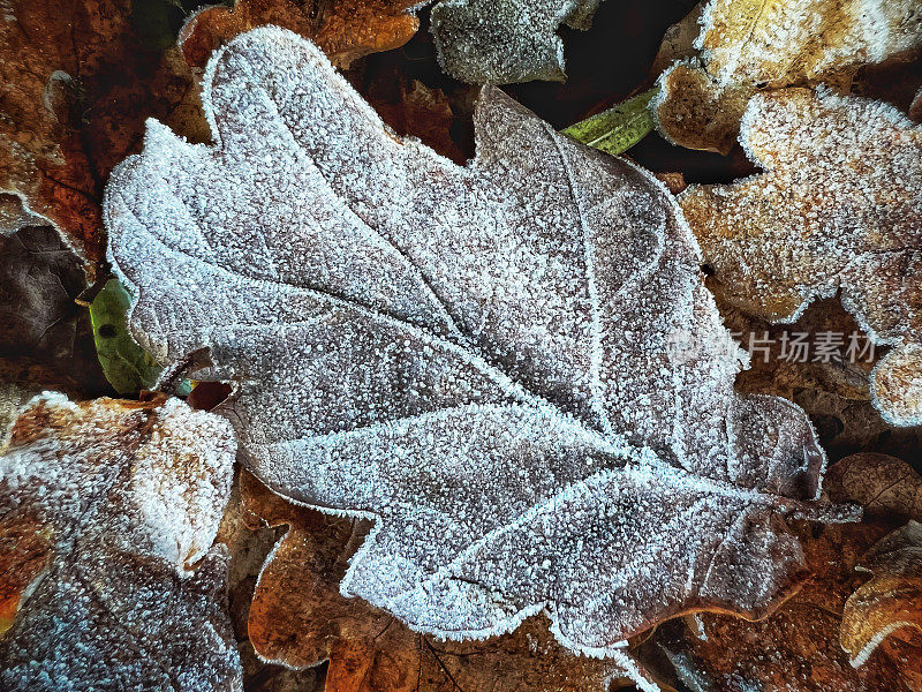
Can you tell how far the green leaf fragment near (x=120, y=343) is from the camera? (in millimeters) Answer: Approximately 109 millimeters
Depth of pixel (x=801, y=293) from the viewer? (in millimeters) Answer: Approximately 105 millimeters
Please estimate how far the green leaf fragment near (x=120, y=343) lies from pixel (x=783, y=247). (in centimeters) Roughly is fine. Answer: Approximately 9 centimeters
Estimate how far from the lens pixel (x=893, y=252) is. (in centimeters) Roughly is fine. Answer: Approximately 10 centimeters
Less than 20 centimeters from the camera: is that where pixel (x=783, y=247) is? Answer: Yes
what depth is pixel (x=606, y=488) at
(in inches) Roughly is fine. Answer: Approximately 4 inches
